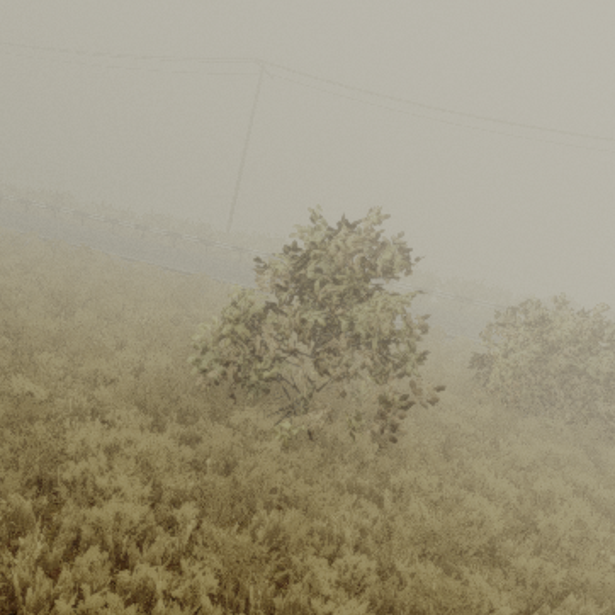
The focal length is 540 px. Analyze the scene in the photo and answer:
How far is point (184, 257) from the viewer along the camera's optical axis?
26117 mm

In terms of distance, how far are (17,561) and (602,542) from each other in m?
7.03

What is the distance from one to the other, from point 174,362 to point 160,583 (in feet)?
20.0

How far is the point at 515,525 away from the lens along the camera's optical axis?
7082mm

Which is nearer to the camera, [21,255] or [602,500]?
[602,500]

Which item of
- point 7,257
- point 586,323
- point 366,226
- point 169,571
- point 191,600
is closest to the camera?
point 191,600

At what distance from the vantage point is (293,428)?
809 cm

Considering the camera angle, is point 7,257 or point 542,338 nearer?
point 542,338

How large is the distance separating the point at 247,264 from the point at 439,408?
68.3ft

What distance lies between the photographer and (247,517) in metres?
6.40

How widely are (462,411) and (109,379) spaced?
680 centimetres

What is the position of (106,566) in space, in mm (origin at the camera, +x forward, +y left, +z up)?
(4518, 1757, -2254)

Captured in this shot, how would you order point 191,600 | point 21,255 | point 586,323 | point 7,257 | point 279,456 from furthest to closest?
point 21,255 > point 7,257 > point 586,323 > point 279,456 > point 191,600

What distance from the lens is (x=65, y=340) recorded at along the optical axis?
10.8m

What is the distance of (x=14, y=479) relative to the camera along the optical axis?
5337 millimetres

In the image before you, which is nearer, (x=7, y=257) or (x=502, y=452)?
(x=502, y=452)

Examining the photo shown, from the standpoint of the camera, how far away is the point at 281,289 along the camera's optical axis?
9.07m

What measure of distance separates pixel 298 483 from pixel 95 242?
71.8 ft

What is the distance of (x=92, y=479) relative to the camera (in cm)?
558

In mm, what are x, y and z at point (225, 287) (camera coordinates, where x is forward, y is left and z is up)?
(19720, 3079, 669)

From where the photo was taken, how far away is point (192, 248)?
32629 millimetres

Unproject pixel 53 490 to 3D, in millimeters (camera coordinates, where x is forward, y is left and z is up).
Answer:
(6008, 2947, -2118)

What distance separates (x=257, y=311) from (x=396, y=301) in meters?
2.33
